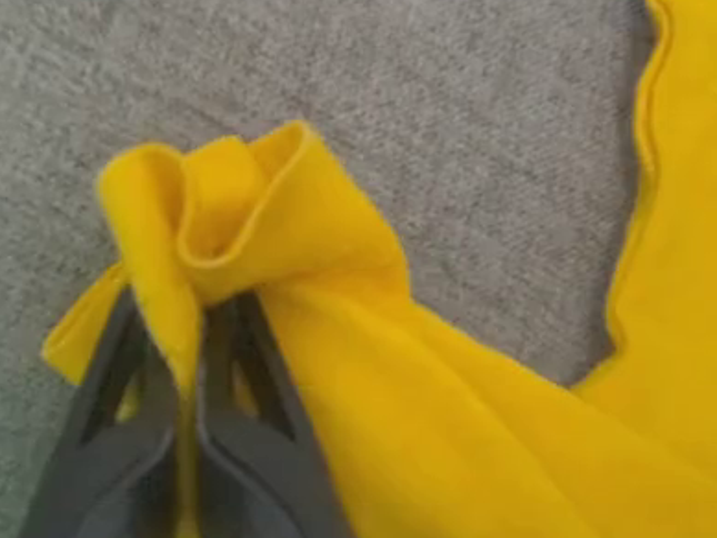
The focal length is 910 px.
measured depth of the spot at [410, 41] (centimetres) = 12
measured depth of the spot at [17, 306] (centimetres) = 9
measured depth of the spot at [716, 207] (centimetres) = 15
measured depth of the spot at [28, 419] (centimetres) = 10
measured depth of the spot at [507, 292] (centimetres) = 13
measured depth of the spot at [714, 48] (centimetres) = 15
